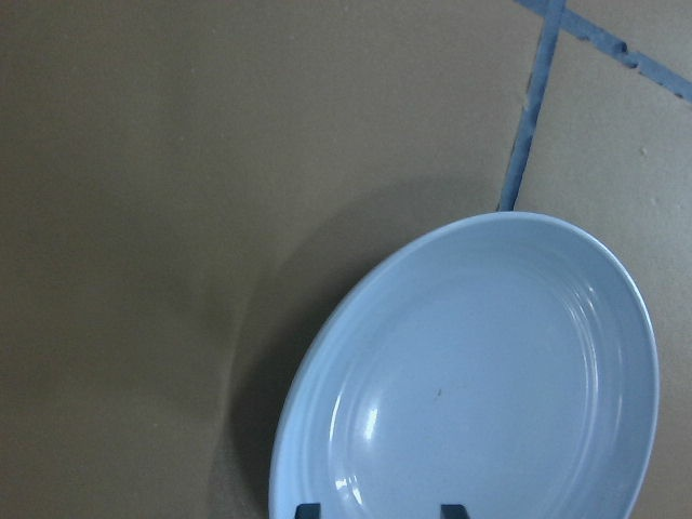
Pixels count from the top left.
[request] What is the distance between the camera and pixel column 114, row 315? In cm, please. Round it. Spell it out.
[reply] Seventeen centimetres
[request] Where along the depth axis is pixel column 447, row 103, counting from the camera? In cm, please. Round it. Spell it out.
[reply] Twenty-one centimetres
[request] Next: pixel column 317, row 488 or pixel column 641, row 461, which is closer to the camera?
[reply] Pixel column 317, row 488
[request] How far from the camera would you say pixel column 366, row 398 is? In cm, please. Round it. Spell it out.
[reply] Twenty-one centimetres
